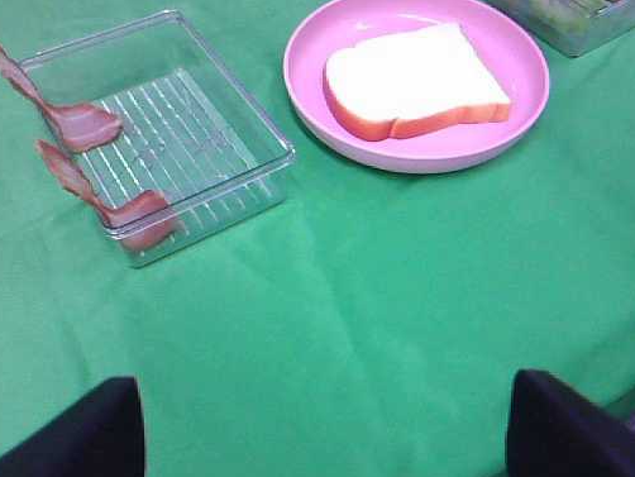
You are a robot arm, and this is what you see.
How wide does the bread slice near <420, 81> measure? (in cm) -> 13.2 centimetres
The round pink plate near <358, 15> — depth? (in cm) -> 55.3 centimetres
How far into the scene is the bread slice near <420, 81>, counting from the camera? (in cm) -> 49.3 centimetres
need distance the bread slice near <420, 81> to the round pink plate near <358, 15>
(in cm) -> 10.6 centimetres
